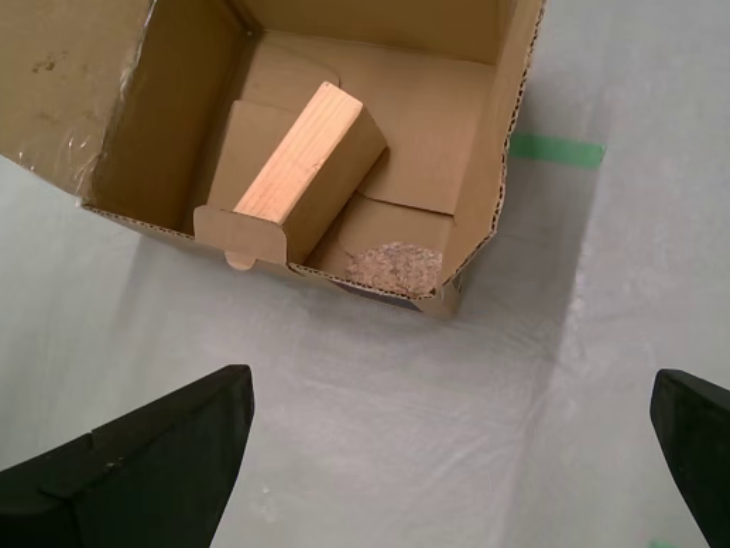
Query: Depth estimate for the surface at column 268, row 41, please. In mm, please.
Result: 474 mm
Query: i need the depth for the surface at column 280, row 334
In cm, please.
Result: 41.9 cm
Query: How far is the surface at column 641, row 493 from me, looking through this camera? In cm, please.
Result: 33.7 cm
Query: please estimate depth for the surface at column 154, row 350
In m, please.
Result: 0.441 m
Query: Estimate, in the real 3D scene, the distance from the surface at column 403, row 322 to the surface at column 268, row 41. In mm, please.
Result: 267 mm
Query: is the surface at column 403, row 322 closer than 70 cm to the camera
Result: Yes
